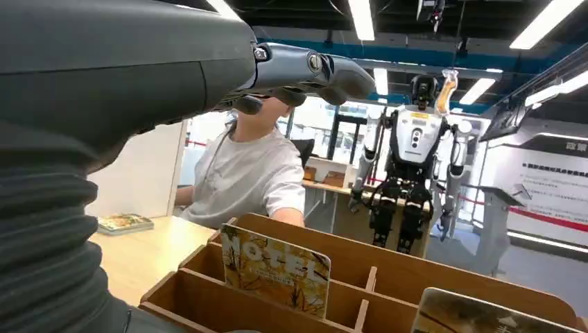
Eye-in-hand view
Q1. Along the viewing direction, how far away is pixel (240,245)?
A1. approximately 126 millimetres

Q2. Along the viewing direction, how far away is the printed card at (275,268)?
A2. approximately 124 millimetres

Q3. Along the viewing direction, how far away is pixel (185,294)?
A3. approximately 143 millimetres

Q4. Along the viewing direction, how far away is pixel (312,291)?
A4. approximately 123 millimetres

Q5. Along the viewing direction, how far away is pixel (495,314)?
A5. approximately 100 millimetres

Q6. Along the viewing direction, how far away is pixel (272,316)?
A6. approximately 130 millimetres

